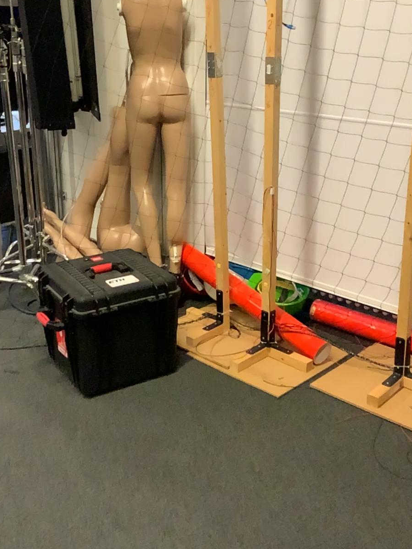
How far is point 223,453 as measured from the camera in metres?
2.54

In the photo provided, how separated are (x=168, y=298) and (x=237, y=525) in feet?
3.26

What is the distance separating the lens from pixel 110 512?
7.40 feet

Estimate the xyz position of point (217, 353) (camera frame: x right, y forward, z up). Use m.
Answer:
(0.05, 3.18, -0.34)

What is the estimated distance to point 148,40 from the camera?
10.7 feet

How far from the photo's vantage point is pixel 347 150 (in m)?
3.10

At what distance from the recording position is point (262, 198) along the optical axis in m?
2.80

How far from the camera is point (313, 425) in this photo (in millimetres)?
2691

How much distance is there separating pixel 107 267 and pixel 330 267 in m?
1.03

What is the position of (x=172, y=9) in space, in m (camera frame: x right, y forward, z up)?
(-0.15, 3.20, 1.18)

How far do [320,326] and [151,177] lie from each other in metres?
1.06

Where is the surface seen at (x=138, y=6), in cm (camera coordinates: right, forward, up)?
(-31, 323, 121)

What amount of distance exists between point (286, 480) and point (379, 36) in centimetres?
171

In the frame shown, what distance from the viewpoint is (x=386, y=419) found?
2.72 metres

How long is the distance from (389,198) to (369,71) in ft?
1.73

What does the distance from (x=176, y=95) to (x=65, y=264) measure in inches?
37.3

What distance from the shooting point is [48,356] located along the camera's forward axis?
312 centimetres

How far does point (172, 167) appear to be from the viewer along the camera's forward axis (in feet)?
11.4
